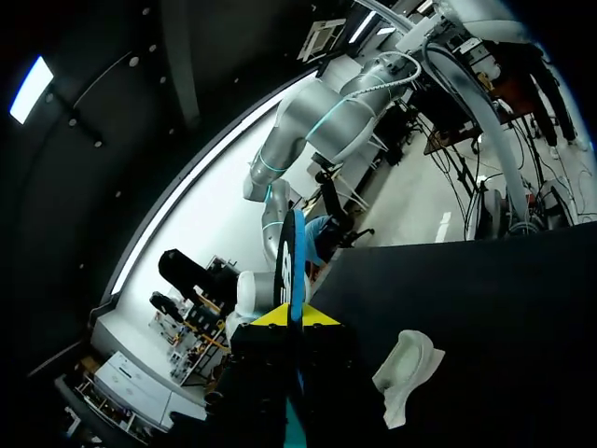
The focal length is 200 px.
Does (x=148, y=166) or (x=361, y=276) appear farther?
(x=148, y=166)

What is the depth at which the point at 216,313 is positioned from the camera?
99.14 inches

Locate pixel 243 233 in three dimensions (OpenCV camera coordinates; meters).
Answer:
(-0.855, 0.079, 3.119)

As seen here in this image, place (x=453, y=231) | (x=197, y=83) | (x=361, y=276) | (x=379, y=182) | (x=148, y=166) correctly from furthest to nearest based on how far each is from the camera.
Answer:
(x=379, y=182) → (x=148, y=166) → (x=197, y=83) → (x=453, y=231) → (x=361, y=276)

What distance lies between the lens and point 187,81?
5.027 ft

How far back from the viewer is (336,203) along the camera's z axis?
2.479 m

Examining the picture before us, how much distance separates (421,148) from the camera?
2.650 metres

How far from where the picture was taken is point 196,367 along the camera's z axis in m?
2.201

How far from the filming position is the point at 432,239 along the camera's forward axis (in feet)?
4.908

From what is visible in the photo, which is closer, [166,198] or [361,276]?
[361,276]

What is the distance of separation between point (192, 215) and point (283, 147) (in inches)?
118.77

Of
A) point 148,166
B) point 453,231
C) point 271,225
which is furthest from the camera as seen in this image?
point 148,166

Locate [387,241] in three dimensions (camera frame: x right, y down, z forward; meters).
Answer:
(1.053, 0.143, 2.114)

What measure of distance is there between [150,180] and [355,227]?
342.0 centimetres

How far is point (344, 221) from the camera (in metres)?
2.405

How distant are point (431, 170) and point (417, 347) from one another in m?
2.576

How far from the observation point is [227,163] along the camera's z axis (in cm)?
316.6

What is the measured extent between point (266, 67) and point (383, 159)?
3.198 meters

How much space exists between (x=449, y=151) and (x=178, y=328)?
4.900 meters

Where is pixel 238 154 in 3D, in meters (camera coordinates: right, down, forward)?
(-1.040, -1.326, 3.232)

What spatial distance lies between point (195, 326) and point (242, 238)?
158.3 centimetres

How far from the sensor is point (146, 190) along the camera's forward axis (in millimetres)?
2419

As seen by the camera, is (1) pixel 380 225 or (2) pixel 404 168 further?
(2) pixel 404 168
